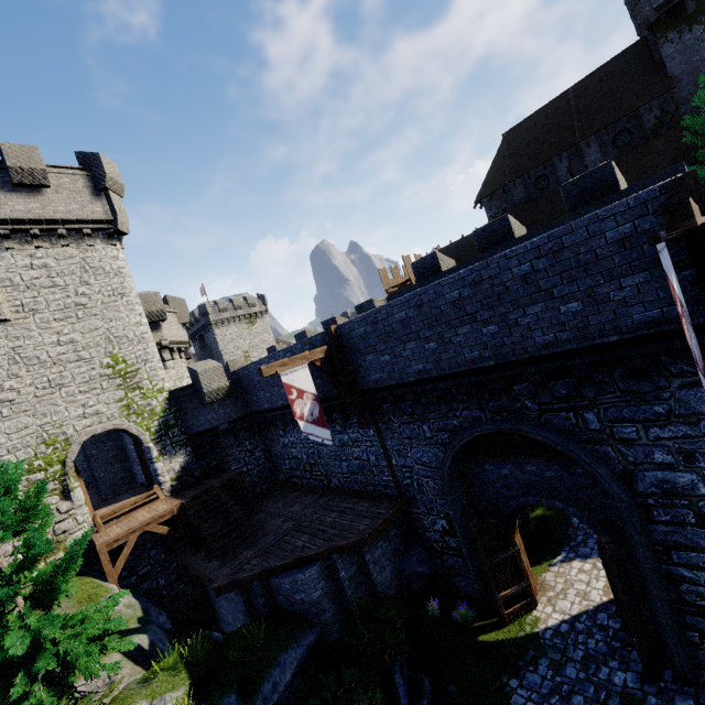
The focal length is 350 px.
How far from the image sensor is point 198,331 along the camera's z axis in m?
56.4

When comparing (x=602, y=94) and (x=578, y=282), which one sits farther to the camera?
(x=602, y=94)

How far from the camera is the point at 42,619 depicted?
809cm

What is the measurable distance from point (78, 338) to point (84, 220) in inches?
234

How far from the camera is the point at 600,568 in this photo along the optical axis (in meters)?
12.2

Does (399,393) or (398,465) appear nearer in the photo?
(399,393)

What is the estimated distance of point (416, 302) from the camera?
10375mm

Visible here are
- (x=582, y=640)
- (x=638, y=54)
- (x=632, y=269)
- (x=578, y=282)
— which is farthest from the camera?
(x=638, y=54)

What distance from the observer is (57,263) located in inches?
659

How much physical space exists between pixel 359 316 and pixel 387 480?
6671mm

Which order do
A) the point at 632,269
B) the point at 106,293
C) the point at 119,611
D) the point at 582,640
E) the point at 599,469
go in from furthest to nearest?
the point at 106,293
the point at 119,611
the point at 582,640
the point at 599,469
the point at 632,269

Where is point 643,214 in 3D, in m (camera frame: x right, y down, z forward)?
(5.35, -2.54, 6.47)

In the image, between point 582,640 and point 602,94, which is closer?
point 582,640

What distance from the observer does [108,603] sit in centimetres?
988

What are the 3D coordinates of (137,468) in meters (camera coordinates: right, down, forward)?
(-13.27, 7.16, 21.72)

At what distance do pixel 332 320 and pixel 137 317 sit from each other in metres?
10.2

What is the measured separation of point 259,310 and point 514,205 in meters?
40.9

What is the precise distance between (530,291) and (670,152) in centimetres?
2651

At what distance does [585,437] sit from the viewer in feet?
28.1

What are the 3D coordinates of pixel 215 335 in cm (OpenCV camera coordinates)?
(-2102, -262, 5403)

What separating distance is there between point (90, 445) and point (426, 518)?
21329 mm

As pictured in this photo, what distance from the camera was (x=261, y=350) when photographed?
58.5m

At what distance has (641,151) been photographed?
25.4 metres
